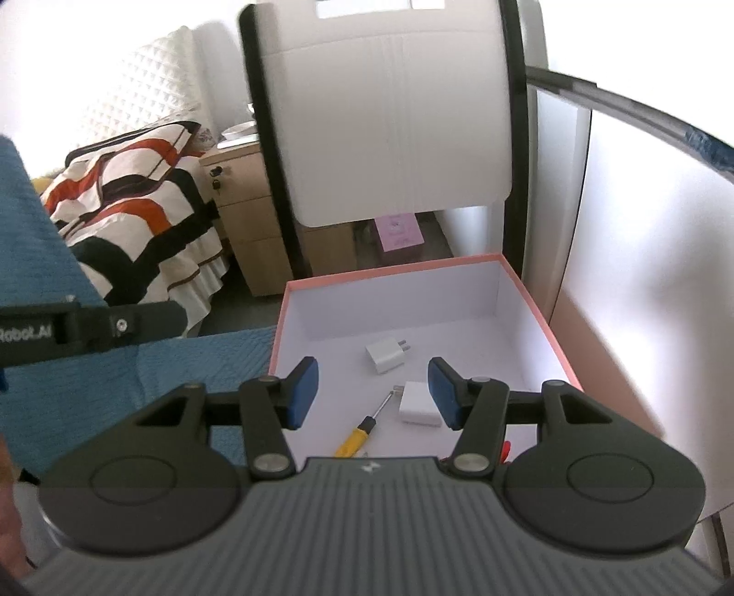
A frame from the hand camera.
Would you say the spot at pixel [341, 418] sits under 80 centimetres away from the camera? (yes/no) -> Yes
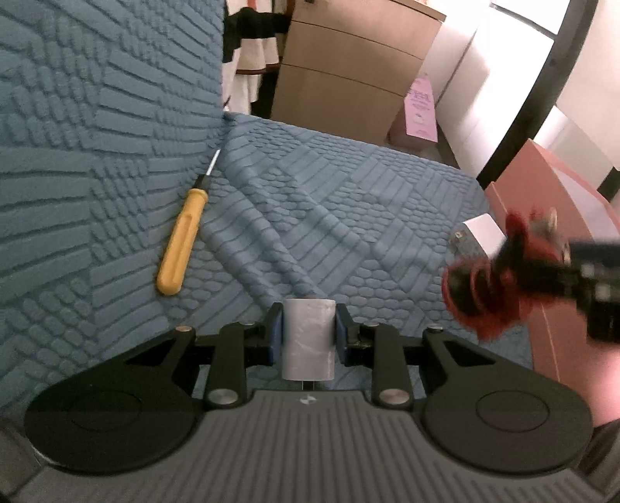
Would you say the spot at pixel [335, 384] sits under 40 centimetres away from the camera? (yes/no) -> Yes
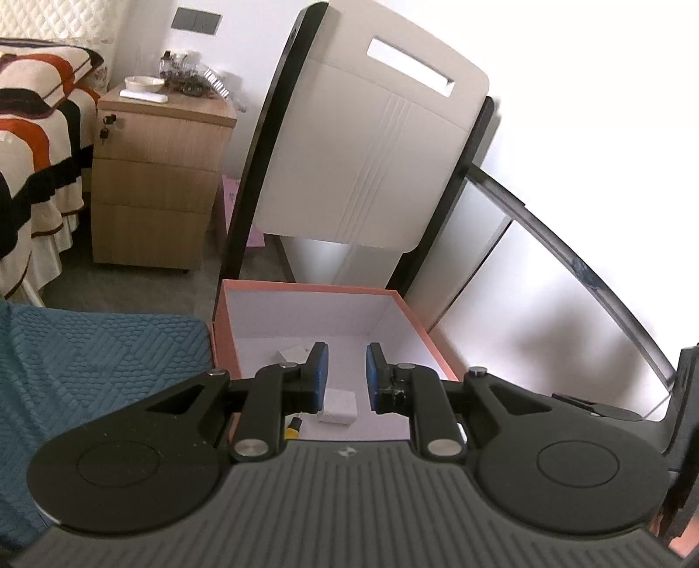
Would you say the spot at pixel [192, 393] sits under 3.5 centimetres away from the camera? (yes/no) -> No
